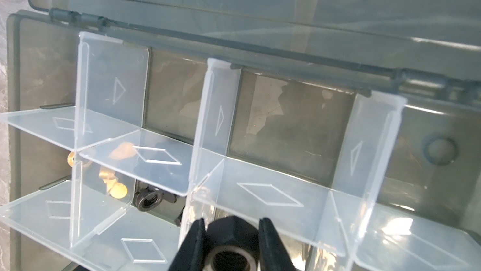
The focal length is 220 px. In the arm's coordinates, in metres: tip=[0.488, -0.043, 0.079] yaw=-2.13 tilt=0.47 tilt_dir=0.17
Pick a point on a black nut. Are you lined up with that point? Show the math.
Black nut: at (231, 260)
Spot straight below the gripper: (229, 230)
Error right in the picture ≈ 0.002 m
Error up in the picture ≈ -0.009 m
Picture right, in the arm's axes = (cos(yaw), sin(yaw)) = (cos(-2.13), sin(-2.13)) = (-0.531, -0.848)
Picture up, in the arm's axes = (-sin(yaw), cos(yaw)) = (0.848, -0.531)
Move = error right × picture right + error up × picture up = 0.002 × (-0.531, -0.848) + (-0.009) × (0.848, -0.531) = (-0.009, 0.003) m
Goal = tip + move = (0.488, -0.043) + (-0.009, 0.003) = (0.479, -0.040) m
Distance to move = √((-0.009)² + 0.003²) = 0.009 m
Lined up (within 0.02 m)? 0.009 < 0.02, so yes
